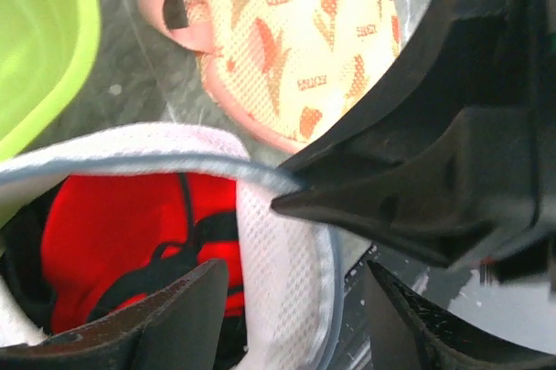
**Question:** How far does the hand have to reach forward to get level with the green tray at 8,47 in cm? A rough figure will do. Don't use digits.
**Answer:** fourteen centimetres

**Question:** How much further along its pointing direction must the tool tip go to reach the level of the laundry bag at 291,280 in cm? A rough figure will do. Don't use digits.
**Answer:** two centimetres

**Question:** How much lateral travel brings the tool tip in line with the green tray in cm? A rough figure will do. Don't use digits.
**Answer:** seventeen centimetres left

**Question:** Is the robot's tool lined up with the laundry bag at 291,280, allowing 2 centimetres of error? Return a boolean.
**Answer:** false

